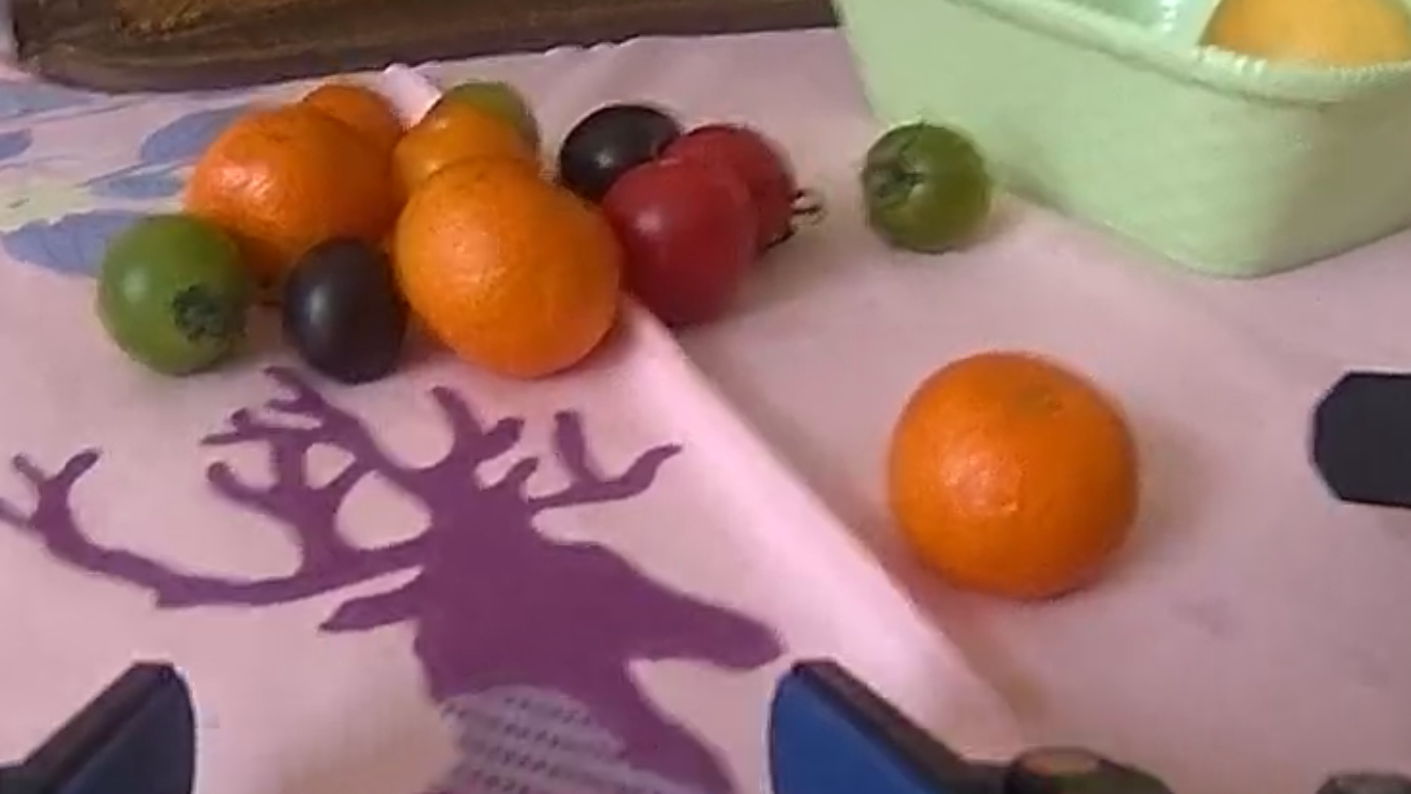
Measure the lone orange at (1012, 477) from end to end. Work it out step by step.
True span ≈ 3.7 cm
Edge pixels: (1012, 351), (1012, 600)
Apparent span = 600 - 351 = 249 px
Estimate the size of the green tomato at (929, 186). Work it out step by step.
True span ≈ 2.8 cm
Edge pixels: (929, 124), (929, 255)
Apparent span = 255 - 124 = 131 px
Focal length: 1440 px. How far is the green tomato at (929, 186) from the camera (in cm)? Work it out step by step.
Distance from the camera = focal length * true span / apparent span = 1440 * 2.8 / 131 = 30.8 cm
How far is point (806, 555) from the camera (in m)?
0.21
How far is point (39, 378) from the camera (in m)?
0.26
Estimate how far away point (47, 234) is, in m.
0.32
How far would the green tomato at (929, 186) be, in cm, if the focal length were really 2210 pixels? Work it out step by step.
Distance from the camera = focal length * true span / apparent span = 2210 * 2.8 / 131 = 47.2 cm
